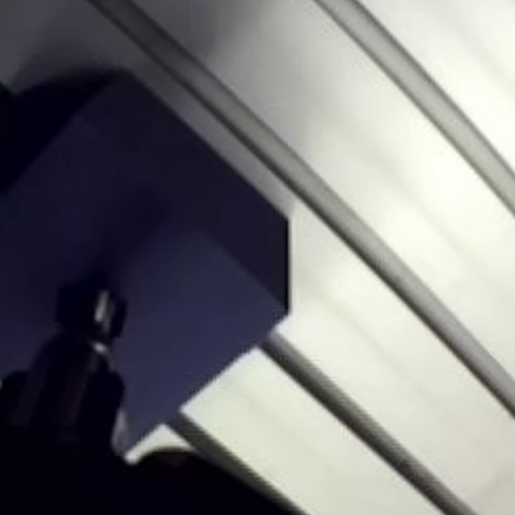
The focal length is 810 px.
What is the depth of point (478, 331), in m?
0.282
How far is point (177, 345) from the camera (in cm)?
21.4
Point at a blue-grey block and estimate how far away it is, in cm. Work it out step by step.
Position in the image: (129, 209)
Edge pixels: (14, 184), (223, 367)
Size in the image = √((223 - 14)² + (367 - 184)²) = 278 px
True size ≈ 7.3 cm
Depth = focal length × true size / size in the image = 810 × 7.3 / 278 = 21.3 cm
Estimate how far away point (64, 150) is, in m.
0.194
